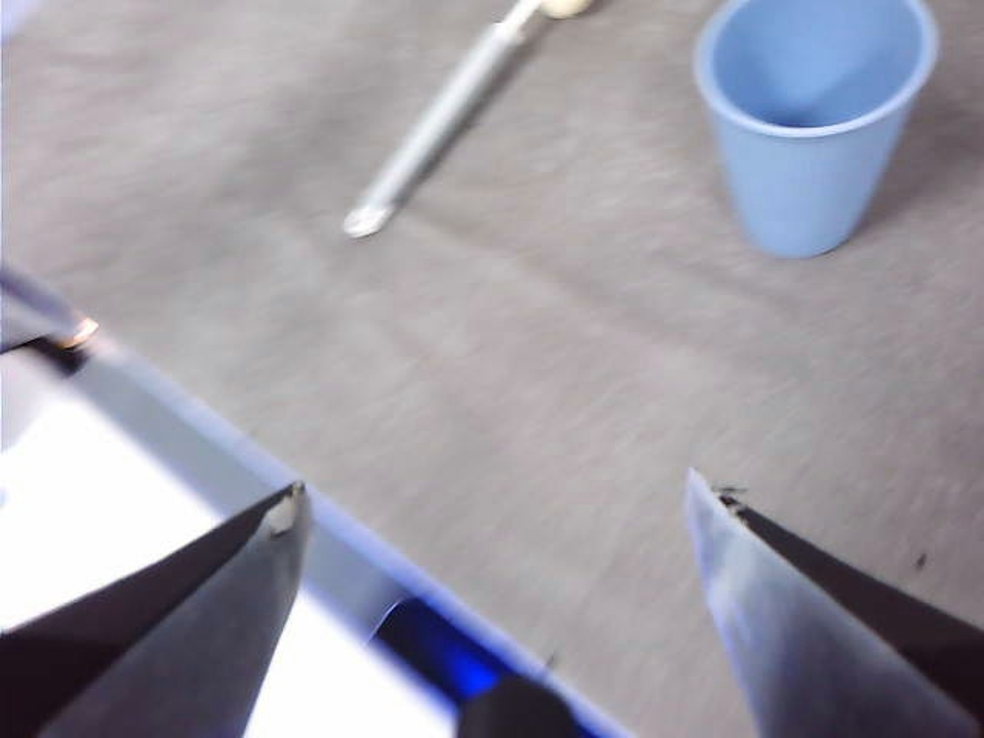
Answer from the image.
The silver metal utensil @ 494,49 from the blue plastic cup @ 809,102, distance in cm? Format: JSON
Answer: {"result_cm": 21.1}
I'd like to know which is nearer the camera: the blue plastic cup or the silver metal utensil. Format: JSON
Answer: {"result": "blue plastic cup"}
